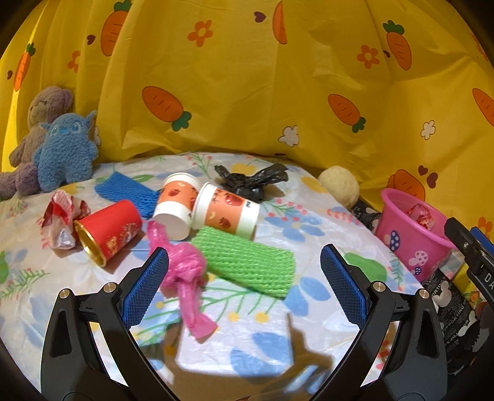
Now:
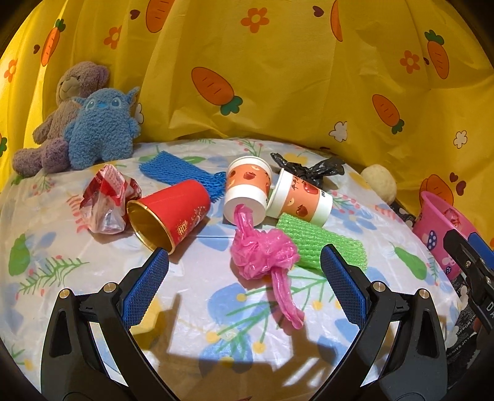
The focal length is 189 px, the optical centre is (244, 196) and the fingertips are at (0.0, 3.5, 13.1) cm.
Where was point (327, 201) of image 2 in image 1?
[251, 212]
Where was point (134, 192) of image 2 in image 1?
[81, 212]
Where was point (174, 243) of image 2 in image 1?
[105, 256]
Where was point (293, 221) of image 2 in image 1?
[212, 233]
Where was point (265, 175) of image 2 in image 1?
[192, 190]
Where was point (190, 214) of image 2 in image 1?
[118, 231]
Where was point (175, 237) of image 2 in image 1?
[105, 252]
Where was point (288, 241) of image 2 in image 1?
[192, 254]
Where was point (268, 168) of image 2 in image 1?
[199, 182]
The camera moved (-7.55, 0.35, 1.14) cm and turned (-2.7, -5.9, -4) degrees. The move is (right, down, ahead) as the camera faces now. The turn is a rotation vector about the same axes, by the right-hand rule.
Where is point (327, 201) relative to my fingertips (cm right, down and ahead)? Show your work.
Same point in image 1: (251, 212)
Lens distortion: too large to triangulate
Estimated depth ≈ 23.2 cm
Right of the camera ≈ 10.9 cm
Down from the camera ≈ 0.7 cm
Offset = (right, down, depth) − fingertips = (10.9, 0.7, 23.2) − (0.0, 3.5, 13.1) = (10.9, -2.8, 10.1) cm
Between the fingers? no
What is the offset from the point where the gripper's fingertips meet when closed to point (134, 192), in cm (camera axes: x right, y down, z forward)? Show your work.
Same point in image 1: (81, 212)
Lens distortion: too large to triangulate
Estimated depth ≈ 20.8 cm
Right of the camera ≈ -13.9 cm
Down from the camera ≈ -0.6 cm
Offset = (right, down, depth) − fingertips = (-13.9, -0.6, 20.8) − (0.0, 3.5, 13.1) = (-13.9, -4.1, 7.7) cm
Between the fingers? no
